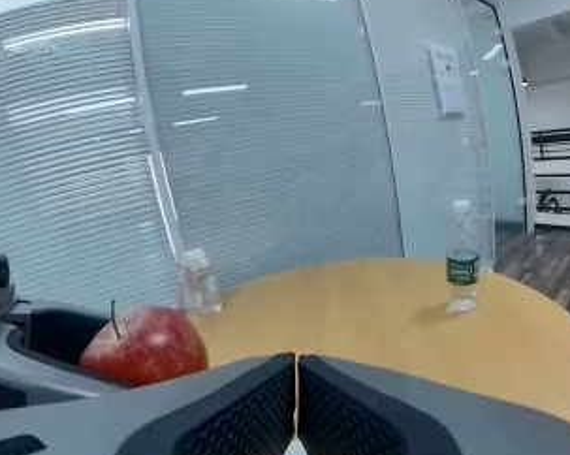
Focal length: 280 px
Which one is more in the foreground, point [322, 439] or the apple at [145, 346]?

point [322, 439]

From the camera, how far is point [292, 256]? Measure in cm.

116.2 cm

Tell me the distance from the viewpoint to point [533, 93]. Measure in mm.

3128 mm

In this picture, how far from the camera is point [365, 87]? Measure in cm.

123.2 cm

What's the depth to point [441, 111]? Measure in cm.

150.3 cm

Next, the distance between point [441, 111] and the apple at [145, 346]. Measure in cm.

186.6 cm

